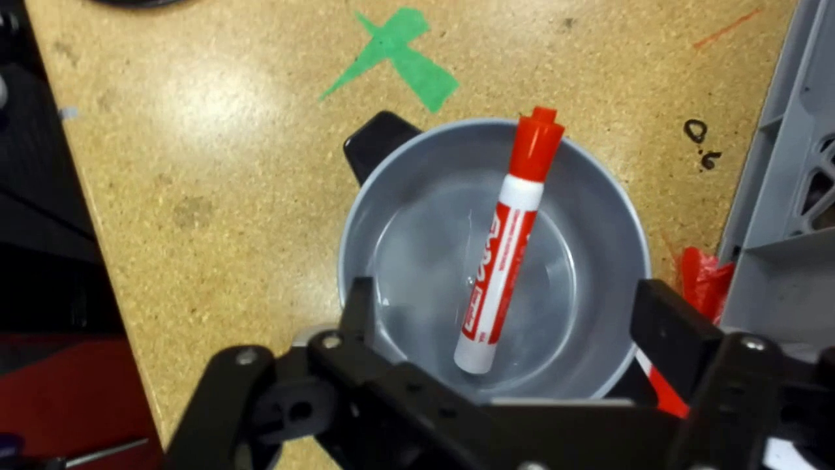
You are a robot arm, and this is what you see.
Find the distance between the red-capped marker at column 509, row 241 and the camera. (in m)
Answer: Around 0.195 m
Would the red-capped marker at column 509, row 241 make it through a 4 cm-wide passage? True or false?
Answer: True
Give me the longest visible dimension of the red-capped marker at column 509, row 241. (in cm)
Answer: Around 11.9 cm
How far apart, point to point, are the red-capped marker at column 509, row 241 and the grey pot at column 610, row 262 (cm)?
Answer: Around 6.0 cm
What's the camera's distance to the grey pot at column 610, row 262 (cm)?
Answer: Around 22.2 cm
